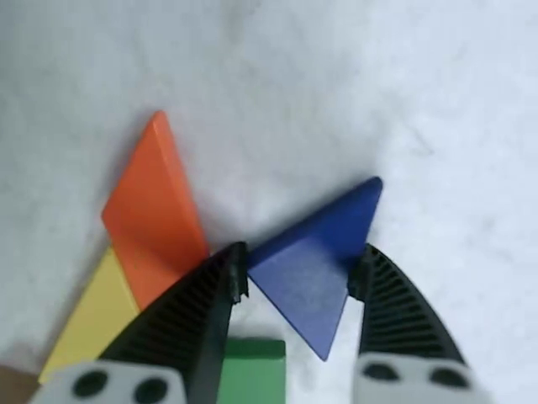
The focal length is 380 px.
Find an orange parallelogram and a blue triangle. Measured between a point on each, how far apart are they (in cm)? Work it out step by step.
Orange parallelogram: at (150, 216), depth ~ 10.5 cm
Blue triangle: at (299, 268), depth ~ 11.3 cm
Gap across the image ~ 4.5 cm
Depth gap = 11.3 - 10.5 = 0.8 cm
Distance = sqrt(gap across the image**2 + depth gap**2) = sqrt(4.5**2 + 0.8**2) = 4.6 cm
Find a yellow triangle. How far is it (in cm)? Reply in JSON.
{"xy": [107, 307], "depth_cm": 12.0}
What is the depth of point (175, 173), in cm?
10.1
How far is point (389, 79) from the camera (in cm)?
9.6
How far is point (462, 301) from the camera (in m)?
0.123
